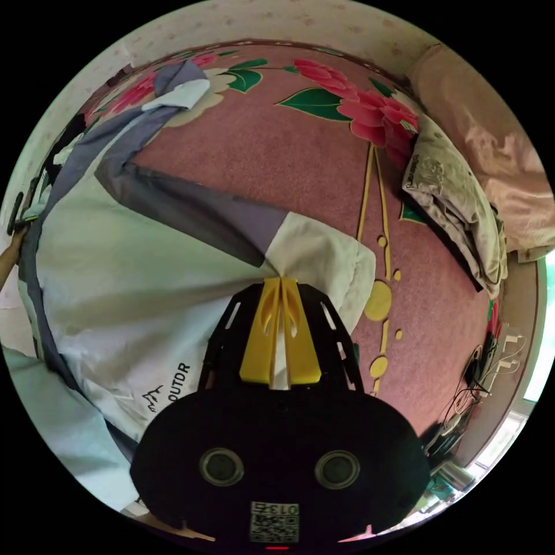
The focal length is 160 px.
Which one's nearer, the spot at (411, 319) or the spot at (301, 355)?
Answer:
The spot at (301, 355)
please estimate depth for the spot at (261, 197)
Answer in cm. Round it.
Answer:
18 centimeters
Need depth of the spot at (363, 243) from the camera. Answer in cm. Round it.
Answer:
19 centimeters
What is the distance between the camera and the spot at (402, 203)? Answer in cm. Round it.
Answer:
20 centimeters
